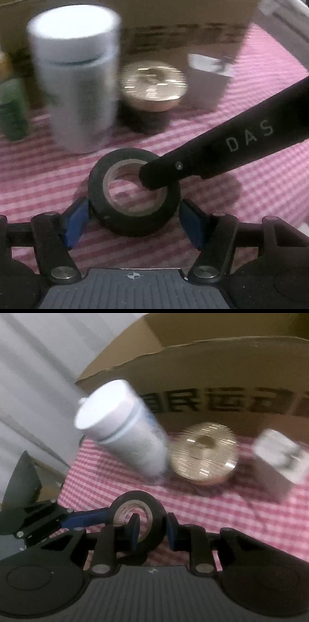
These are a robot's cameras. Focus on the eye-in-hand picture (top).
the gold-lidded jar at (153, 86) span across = 4.7 cm
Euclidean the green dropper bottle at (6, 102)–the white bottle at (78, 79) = 6.8 cm
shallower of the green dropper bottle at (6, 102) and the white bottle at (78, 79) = the white bottle
